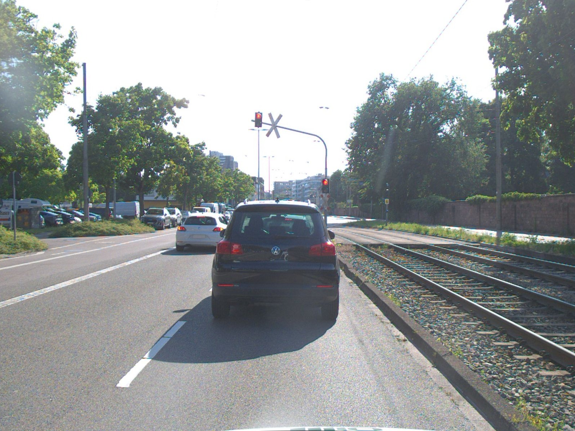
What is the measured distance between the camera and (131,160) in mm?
48182

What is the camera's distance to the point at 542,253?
18.7 metres

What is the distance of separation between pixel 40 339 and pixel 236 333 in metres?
2.32

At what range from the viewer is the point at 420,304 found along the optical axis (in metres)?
9.82

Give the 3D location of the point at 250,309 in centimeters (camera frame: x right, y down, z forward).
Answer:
(-50, 123, 795)

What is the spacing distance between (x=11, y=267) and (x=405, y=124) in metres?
60.3

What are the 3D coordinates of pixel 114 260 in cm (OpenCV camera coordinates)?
(-529, 130, 1791)

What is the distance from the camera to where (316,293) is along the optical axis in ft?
25.0

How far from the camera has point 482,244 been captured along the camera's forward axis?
24662 millimetres

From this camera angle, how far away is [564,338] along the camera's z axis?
7.37m

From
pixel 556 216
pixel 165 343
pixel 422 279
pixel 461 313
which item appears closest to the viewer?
pixel 165 343

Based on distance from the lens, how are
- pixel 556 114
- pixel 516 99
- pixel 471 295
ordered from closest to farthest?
pixel 471 295 → pixel 556 114 → pixel 516 99

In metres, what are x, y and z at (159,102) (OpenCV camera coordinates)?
(-11.05, -9.22, 50.20)

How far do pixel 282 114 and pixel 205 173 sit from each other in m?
44.9

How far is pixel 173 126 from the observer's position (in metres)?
52.8

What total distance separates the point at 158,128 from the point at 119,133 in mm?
9764

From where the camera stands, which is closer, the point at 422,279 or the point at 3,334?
the point at 3,334

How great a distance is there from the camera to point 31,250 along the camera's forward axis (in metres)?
23.2

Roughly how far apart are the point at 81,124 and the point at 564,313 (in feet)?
123

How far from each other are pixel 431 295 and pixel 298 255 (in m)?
4.20

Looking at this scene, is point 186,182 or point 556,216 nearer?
point 556,216

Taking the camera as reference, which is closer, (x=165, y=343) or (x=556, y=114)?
(x=165, y=343)

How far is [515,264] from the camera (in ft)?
57.2
